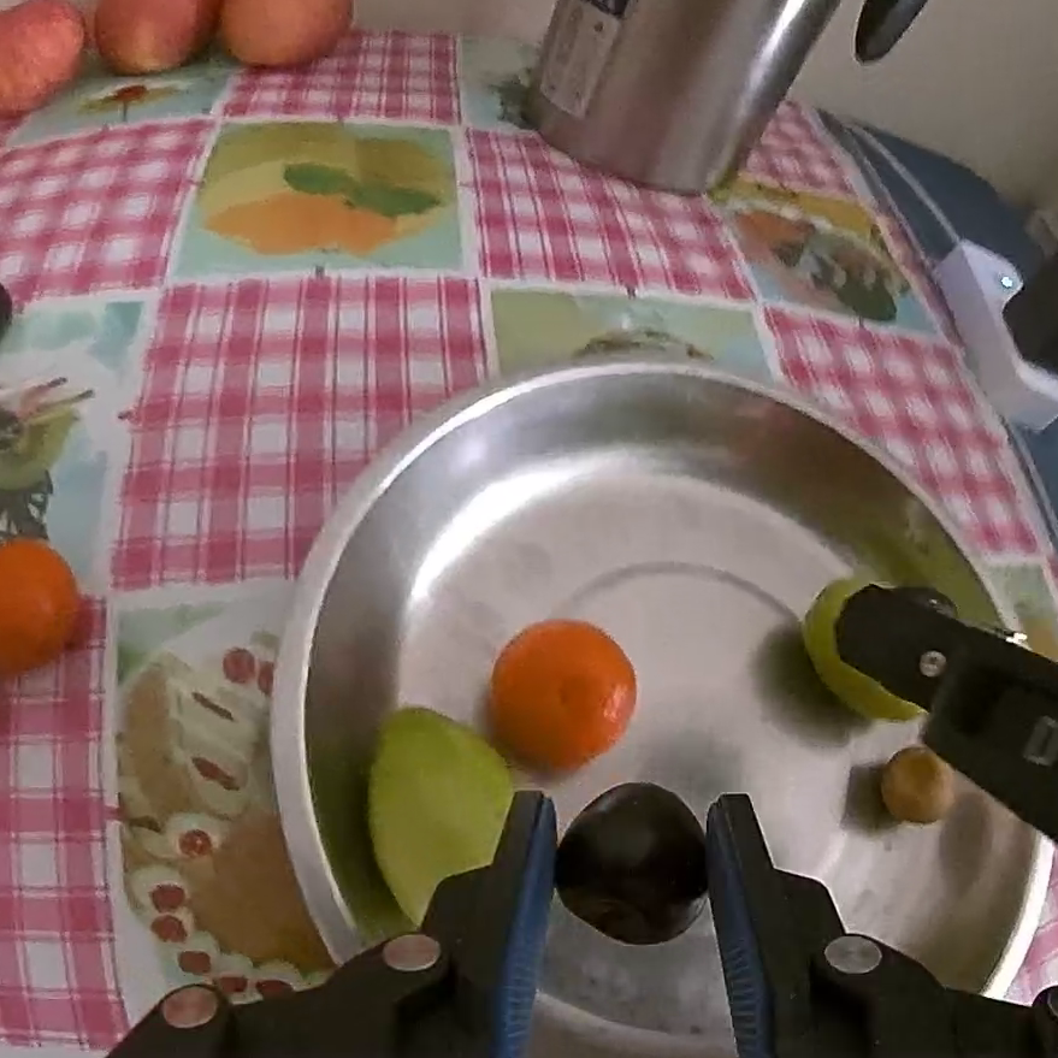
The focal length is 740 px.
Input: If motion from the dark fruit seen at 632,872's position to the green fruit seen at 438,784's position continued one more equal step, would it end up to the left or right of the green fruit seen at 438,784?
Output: left
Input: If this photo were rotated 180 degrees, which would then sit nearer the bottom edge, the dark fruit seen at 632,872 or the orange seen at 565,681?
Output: the orange
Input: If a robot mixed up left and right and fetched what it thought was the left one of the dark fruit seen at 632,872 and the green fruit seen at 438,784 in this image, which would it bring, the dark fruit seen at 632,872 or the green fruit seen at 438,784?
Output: the dark fruit
